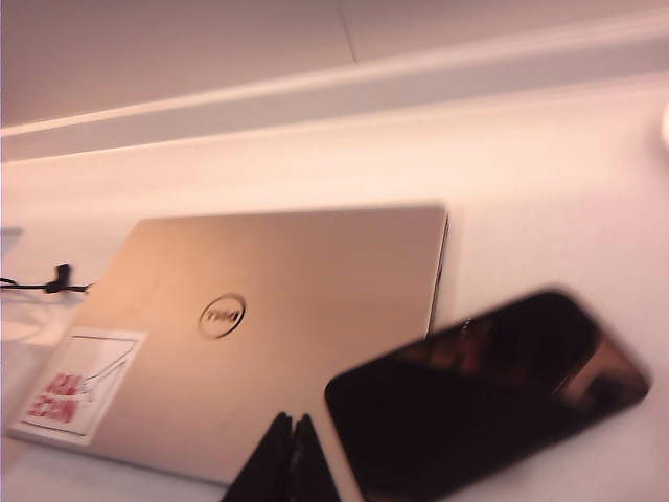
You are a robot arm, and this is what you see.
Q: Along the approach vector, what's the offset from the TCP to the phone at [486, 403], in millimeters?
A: About 118 millimeters.
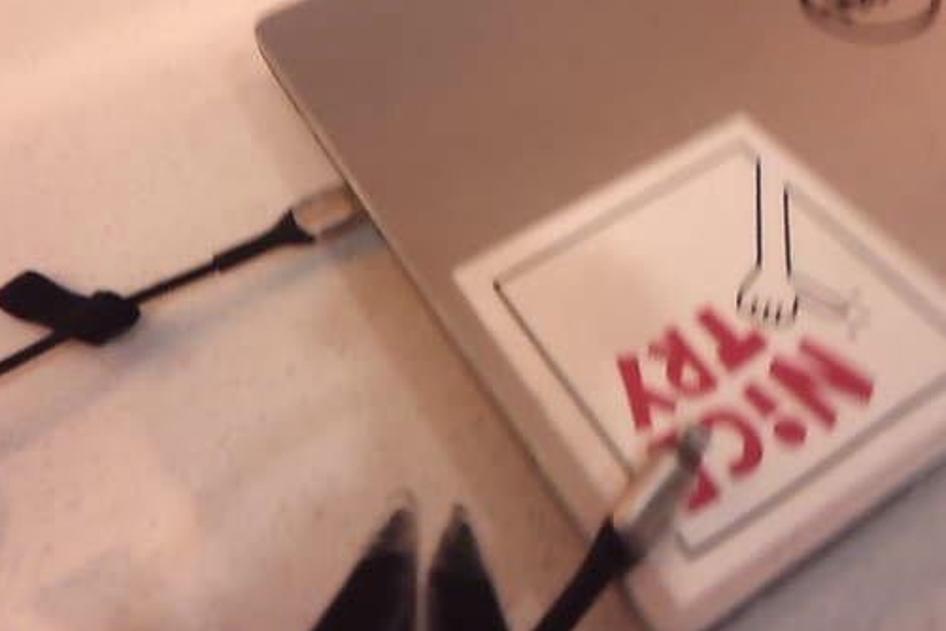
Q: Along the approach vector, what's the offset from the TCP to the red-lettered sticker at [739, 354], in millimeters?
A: About 84 millimeters.
